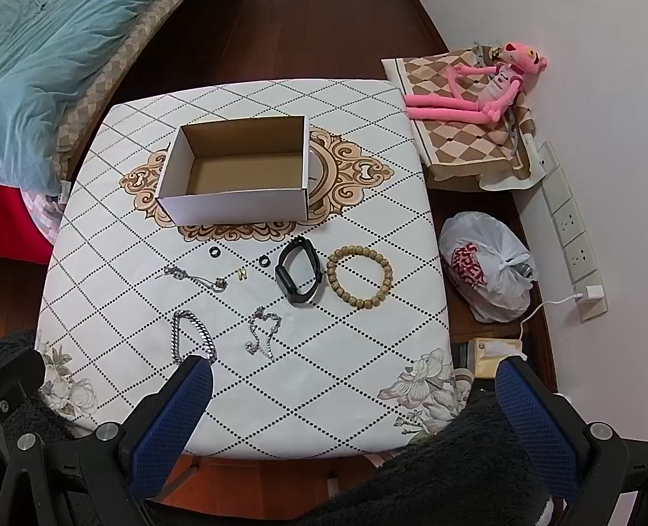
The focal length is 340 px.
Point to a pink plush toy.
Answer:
(477, 92)

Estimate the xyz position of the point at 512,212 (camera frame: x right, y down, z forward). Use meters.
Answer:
(0.550, -0.148, 0.874)

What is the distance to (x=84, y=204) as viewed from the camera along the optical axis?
0.443 metres

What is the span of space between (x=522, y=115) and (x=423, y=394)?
2.552ft

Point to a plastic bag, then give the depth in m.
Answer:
[488,268], 0.681 m

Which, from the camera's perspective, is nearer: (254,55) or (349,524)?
(349,524)

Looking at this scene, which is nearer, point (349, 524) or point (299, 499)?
point (349, 524)

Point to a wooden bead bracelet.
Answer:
[359, 276]

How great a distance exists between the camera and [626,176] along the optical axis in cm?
42.7

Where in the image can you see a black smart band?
(300,270)

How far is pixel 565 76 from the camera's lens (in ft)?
1.788

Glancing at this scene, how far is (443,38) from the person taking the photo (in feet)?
3.986

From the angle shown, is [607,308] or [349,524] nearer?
[349,524]

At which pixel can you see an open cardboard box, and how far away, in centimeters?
[236, 210], 39.2 centimeters

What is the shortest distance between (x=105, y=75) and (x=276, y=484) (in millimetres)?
1065

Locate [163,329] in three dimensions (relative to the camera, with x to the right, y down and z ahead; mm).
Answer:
(-195, 79, 371)

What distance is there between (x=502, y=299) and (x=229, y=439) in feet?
2.148

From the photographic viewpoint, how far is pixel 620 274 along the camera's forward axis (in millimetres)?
469

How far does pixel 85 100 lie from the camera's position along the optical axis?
570 millimetres

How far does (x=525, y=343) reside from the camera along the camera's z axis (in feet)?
2.508

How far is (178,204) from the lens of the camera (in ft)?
1.225

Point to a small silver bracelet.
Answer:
(262, 328)

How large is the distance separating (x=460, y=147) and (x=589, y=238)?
39.0 cm
